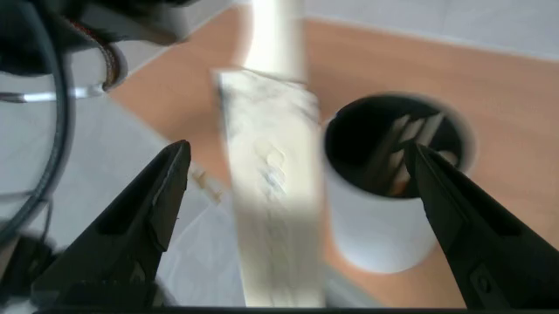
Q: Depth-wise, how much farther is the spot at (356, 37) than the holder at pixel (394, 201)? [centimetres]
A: 51.3
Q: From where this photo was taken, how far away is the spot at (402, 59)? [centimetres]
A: 69.2
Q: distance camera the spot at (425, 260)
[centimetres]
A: 40.0
